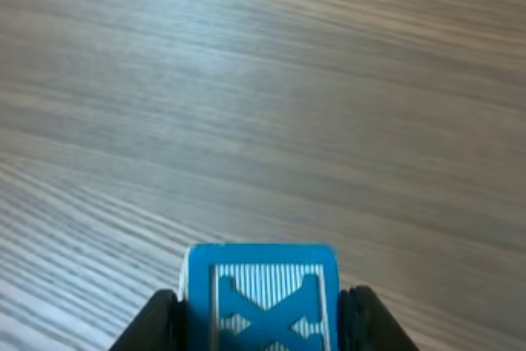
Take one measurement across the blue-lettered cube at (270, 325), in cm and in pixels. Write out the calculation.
True span ≈ 2.7 cm
Edges: (187, 329), (336, 323)
Span in pixels = √((336 - 187)² + (329 - 323)²) = 149 px
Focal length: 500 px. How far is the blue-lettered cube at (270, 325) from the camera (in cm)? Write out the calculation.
Depth = focal length · true span / span in pixels = 500 · 2.7 / 149 = 9.1 cm
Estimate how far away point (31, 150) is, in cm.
28.8
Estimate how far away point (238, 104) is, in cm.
25.8
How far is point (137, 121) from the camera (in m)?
0.272
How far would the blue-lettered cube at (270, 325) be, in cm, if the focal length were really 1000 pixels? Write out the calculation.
Depth = focal length · true span / span in pixels = 1000 · 2.7 / 149 = 18.1 cm
